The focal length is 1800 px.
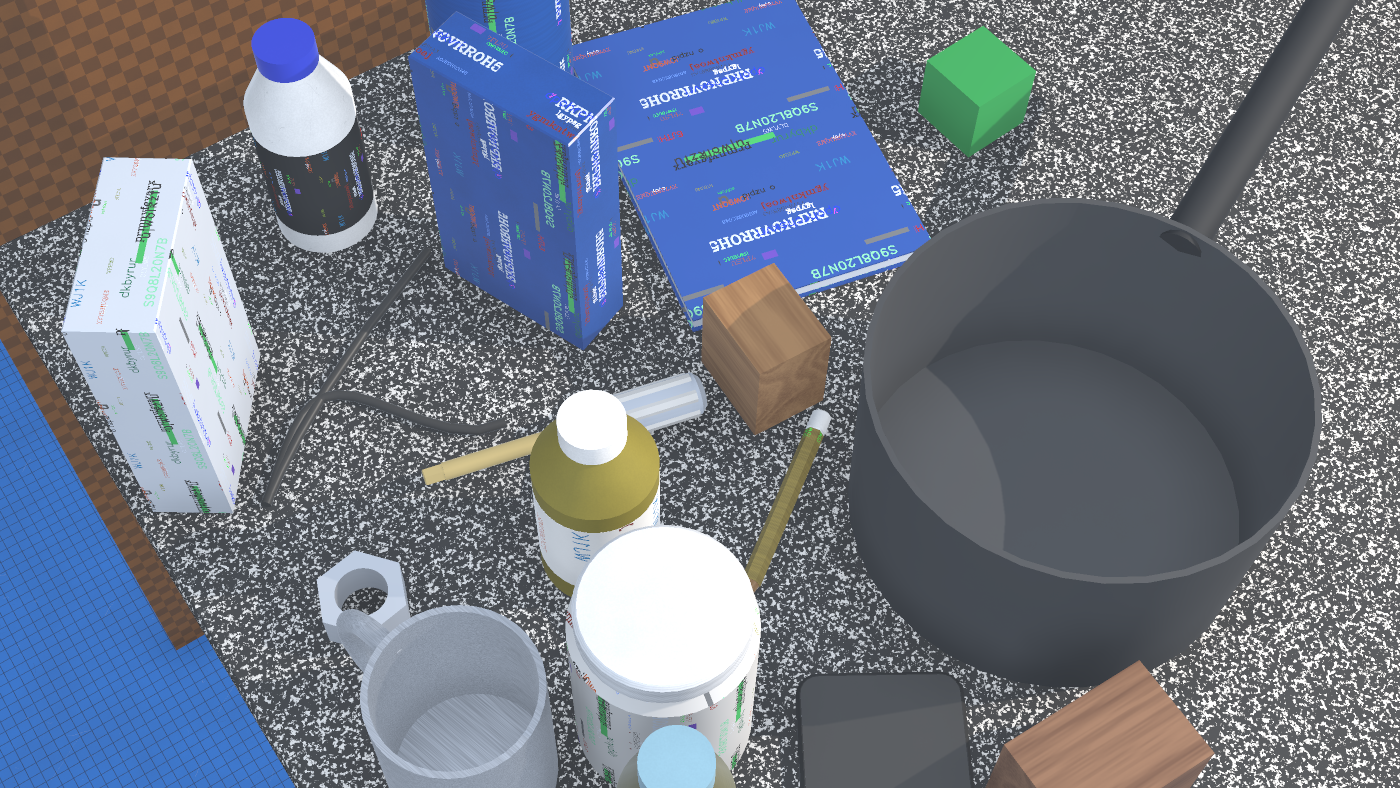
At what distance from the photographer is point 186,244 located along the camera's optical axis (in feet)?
2.58

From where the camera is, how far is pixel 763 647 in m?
0.84

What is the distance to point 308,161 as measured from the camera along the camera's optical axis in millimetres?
897

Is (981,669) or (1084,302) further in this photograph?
(1084,302)

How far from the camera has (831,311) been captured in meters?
0.95

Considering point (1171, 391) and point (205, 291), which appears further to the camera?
point (1171, 391)

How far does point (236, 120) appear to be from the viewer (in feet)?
4.22

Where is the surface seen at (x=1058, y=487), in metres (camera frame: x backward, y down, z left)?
(-0.887, 0.046, -0.176)

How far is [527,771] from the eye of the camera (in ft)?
2.44

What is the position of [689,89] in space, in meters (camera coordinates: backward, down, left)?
(-1.011, -0.171, 0.006)

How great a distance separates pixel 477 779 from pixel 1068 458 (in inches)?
13.65

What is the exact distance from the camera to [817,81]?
3.333ft

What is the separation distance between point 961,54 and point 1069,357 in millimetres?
183

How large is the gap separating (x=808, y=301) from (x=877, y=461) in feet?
0.60

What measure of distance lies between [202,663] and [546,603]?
1.02 metres

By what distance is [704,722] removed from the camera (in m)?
0.73

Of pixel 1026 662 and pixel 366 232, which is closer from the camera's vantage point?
pixel 1026 662
